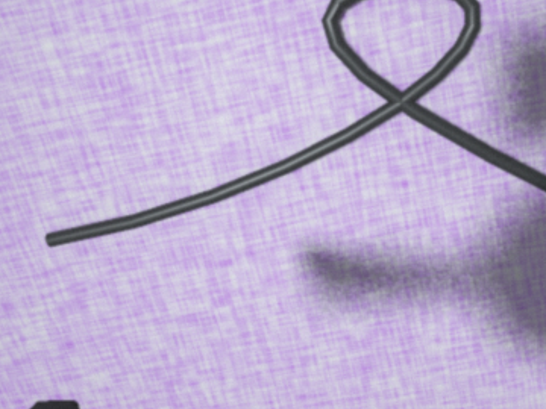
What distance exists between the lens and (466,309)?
8.37 inches

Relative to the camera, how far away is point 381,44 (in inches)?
7.48

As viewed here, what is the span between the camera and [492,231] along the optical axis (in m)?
0.202

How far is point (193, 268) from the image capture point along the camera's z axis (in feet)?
0.736
